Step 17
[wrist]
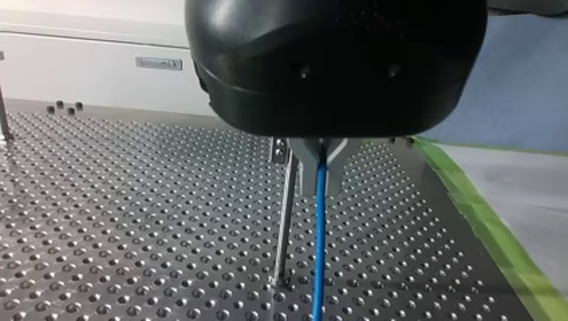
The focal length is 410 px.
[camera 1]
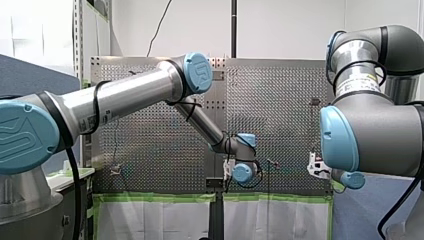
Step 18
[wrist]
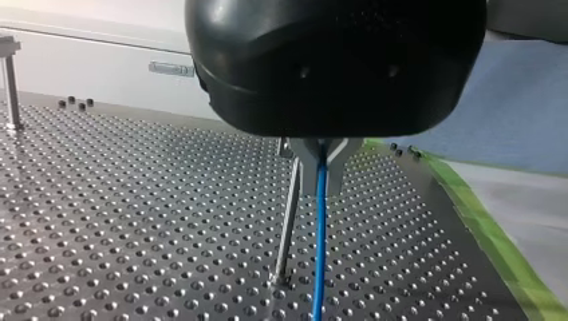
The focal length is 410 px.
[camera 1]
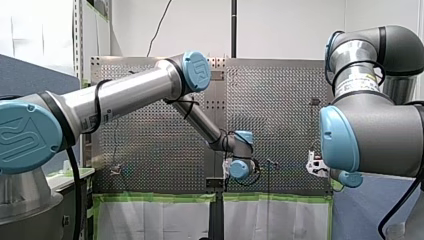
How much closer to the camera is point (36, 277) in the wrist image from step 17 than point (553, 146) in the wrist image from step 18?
0.53 m.
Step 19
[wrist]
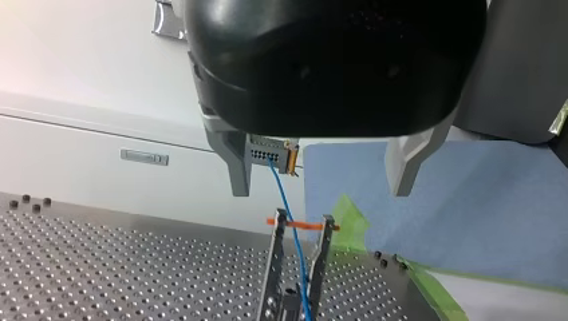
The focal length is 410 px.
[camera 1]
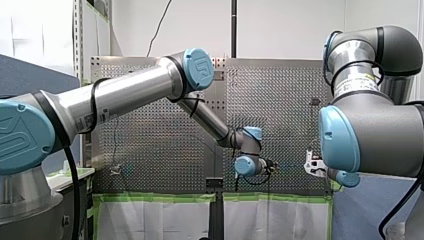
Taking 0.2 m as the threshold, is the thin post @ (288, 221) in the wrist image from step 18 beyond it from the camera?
Yes.
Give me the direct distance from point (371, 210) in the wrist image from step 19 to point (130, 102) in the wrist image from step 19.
0.82 m.
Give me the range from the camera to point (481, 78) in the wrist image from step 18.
0.99 m.
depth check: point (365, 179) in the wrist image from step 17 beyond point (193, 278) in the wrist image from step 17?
Yes.
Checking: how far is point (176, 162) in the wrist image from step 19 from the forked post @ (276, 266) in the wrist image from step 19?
0.89 m.
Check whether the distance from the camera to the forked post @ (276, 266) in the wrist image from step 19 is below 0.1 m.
No.
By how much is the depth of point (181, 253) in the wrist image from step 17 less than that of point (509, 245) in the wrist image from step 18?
0.09 m.
